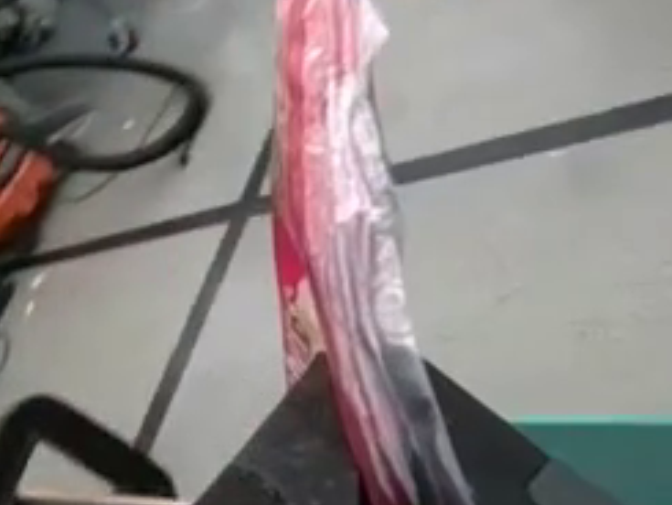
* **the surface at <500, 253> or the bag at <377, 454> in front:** bag at <377, 454>
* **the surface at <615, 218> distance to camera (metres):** 1.56
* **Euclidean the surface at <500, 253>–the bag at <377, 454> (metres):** 1.62
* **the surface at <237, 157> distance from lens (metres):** 2.47
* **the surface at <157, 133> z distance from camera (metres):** 2.84
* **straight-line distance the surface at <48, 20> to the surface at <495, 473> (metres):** 4.04
